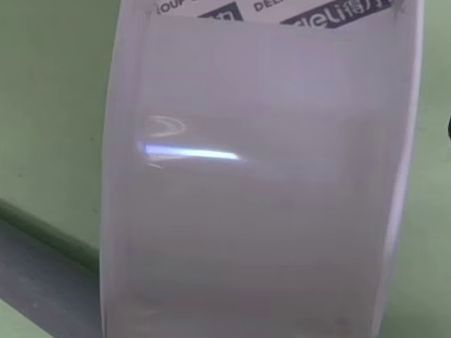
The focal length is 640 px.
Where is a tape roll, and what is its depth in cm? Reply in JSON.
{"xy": [264, 78], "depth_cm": 7.5}
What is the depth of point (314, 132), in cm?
7.4
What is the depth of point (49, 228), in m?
0.199
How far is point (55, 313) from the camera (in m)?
0.184
